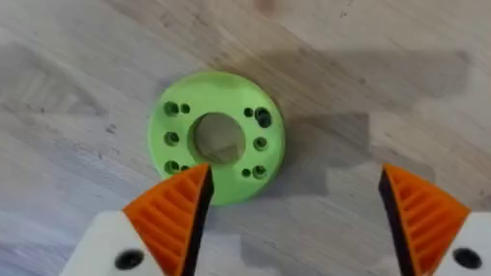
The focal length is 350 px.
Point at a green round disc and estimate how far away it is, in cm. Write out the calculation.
Position in the image: (215, 92)
Opposite edges: (158, 103), (278, 168)
Size in pixels = √((278 − 158)² + (168 − 103)²) = 136 px
True size ≈ 8.6 cm
Depth = focal length × true size / size in pixels = 350 × 8.6 / 136 = 22.1 cm
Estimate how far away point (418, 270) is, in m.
0.151
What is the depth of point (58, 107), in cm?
24.0
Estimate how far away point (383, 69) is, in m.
0.241
